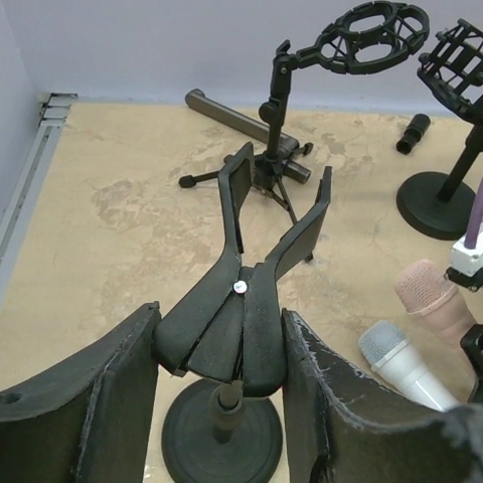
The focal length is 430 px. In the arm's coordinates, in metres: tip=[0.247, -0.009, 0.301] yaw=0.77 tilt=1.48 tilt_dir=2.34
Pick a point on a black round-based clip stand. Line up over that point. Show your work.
Black round-based clip stand: pixel (221, 448)
Spot straight below the gripper: (222, 316)
Offset right in the image ≈ -0.002 m
Offset up in the image ≈ 0.014 m (measured in the arm's xy plane; from this camera angle, the point appears below the landing spot)
Image right, in the arm's axes = (cos(yaw), sin(yaw)) = (cos(0.77), sin(0.77)) = (0.718, 0.696)
Image up, in the arm's axes = (-sin(yaw), cos(yaw)) = (-0.696, 0.718)
Move = offset right * image right + offset up * image up = -0.002 * (0.718, 0.696) + 0.014 * (-0.696, 0.718) = (-0.011, 0.009) m
Target = tip + move = (0.247, -0.009) + (-0.011, 0.009) = (0.236, 0.000) m
Distance to move = sqrt((-0.011)^2 + 0.009^2) = 0.014 m
Lined up already (within 0.02 m)? 0.014 < 0.02, so yes
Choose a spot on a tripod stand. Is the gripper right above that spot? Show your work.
Tripod stand: pixel (399, 32)
Spot straight below the gripper: (222, 316)
Offset right in the image ≈ 0.159 m
Offset up in the image ≈ 0.336 m
Image right, in the arm's axes = (cos(yaw), sin(yaw)) = (cos(0.77), sin(0.77)) = (0.718, 0.696)
Image up, in the arm's axes = (-sin(yaw), cos(yaw)) = (-0.696, 0.718)
Move = offset right * image right + offset up * image up = 0.159 * (0.718, 0.696) + 0.336 * (-0.696, 0.718) = (-0.120, 0.352) m
Target = tip + move = (0.247, -0.009) + (-0.120, 0.352) = (0.127, 0.343) m
Distance to move = sqrt((-0.120)^2 + 0.352^2) = 0.372 m
Lined up (within 0.02 m)? 0.372 >= 0.02, so no
